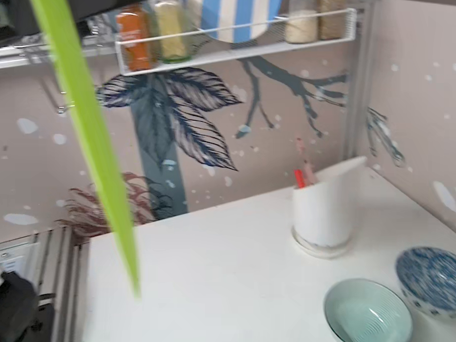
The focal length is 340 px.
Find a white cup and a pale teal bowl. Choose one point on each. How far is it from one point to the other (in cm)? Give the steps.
White cup: at (326, 202), depth ≈ 55.9 cm
Pale teal bowl: at (365, 313), depth ≈ 49.0 cm
Gap across the image ≈ 15.3 cm
Depth gap = 55.9 − 49.0 = 6.9 cm
Total distance = √(gap across the image² + depth gap²) = √(15.3² + 6.9²) = 16.8 cm
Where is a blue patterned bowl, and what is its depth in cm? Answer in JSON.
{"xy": [445, 287], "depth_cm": 53.4}
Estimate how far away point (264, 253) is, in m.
0.65
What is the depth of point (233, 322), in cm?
53.0
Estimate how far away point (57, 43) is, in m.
0.08
